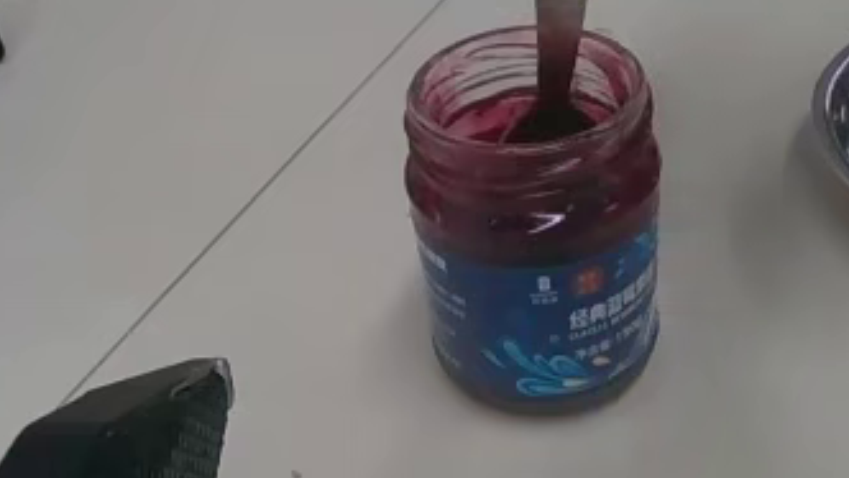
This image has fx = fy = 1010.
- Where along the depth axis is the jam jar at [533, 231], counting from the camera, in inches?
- ~8.5 in
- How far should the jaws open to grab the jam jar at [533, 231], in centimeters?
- ~5.3 cm
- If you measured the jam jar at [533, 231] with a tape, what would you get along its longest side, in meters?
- ~0.092 m
